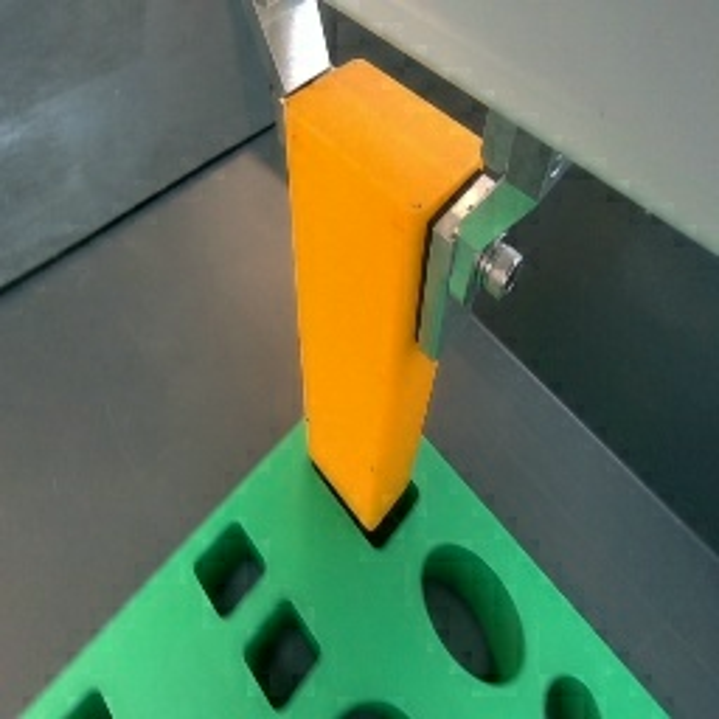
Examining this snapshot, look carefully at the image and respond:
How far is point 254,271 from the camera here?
14.10 inches

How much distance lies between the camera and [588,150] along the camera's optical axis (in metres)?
0.071

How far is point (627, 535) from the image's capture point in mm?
281

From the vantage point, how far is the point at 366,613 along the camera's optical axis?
0.205 m

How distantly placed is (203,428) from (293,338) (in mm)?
82

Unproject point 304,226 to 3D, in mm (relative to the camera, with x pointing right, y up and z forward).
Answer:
(-14, 31, 136)

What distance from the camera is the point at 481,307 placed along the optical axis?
13.59 inches

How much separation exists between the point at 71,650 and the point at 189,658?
0.296 ft

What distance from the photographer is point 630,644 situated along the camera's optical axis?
253mm

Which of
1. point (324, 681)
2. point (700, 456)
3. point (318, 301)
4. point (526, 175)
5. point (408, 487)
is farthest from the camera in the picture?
point (700, 456)

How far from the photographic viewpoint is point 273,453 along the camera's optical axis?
237mm

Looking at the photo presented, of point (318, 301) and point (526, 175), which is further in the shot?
point (318, 301)

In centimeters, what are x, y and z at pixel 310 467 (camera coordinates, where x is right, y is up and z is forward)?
(-2.2, -4.4, 23.5)

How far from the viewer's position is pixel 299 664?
234mm

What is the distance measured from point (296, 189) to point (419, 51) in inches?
2.14

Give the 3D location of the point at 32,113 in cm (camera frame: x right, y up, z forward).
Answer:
(-24.9, 14.4, 33.8)

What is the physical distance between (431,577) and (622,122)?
22.5 centimetres

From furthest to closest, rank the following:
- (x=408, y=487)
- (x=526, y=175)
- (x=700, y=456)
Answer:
(x=700, y=456), (x=408, y=487), (x=526, y=175)

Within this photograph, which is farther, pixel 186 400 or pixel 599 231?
pixel 186 400

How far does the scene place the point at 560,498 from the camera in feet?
0.949

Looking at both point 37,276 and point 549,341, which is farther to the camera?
point 37,276

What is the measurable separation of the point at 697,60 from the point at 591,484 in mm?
280

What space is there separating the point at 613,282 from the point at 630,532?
0.122 metres
